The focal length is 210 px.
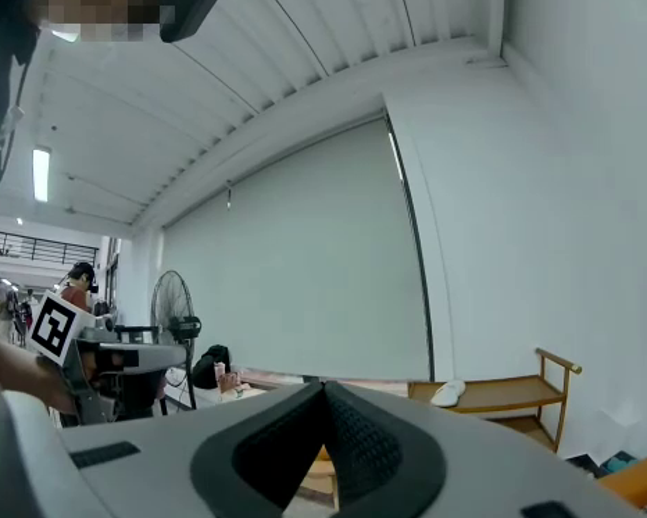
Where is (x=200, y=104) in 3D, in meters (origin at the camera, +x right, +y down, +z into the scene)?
(-1.052, -1.349, 1.502)

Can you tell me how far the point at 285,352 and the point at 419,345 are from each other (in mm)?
974

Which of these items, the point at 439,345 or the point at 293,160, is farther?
the point at 293,160

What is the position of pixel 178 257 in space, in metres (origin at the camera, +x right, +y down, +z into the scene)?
(-1.847, -0.052, 2.423)

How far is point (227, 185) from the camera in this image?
2.153m

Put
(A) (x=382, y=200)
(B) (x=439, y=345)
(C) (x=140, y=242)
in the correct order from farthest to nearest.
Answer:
(C) (x=140, y=242) > (A) (x=382, y=200) > (B) (x=439, y=345)

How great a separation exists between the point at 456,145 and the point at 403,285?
2.918 ft

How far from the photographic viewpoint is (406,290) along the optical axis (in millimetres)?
1204

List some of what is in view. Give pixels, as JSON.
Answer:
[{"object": "ceiling strip lamp", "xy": [38, 172]}]

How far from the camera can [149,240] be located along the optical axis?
261.0 cm

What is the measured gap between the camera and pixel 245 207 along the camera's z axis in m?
1.954

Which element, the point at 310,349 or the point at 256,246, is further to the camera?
the point at 256,246

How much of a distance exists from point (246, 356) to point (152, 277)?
2.015 metres

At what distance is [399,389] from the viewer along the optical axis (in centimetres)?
120.6

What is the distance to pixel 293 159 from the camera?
1784 millimetres

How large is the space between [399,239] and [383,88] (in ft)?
3.718

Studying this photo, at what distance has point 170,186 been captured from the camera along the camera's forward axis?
2.317m

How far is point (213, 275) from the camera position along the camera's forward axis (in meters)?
2.025
